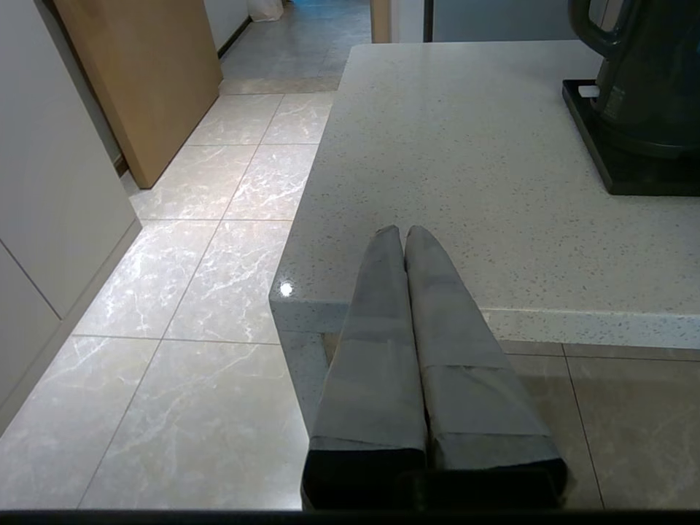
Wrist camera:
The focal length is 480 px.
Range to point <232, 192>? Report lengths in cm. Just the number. 211.4
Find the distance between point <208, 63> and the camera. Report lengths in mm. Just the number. 2863
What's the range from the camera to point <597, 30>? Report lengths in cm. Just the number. 47.9
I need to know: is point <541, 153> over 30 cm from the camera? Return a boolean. True
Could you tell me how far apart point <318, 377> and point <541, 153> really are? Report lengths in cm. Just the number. 34.8
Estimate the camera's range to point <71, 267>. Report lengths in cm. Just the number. 153.3
